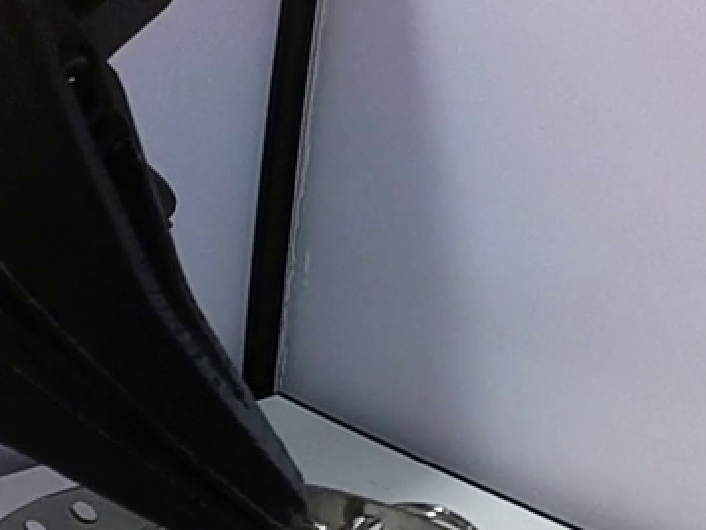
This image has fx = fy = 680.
The camera is separated from the surface at (593, 102) by 57.4 cm.
The range from the camera to the surface at (476, 72) is 64.7 cm.
A straight line from the surface at (639, 469) to the surface at (476, 72) would be 40.6 cm long.
The camera is separated from the surface at (205, 211) by 73.2 cm.
The segment joining the surface at (205, 211) and the surface at (593, 102) has a length of 41.9 cm.
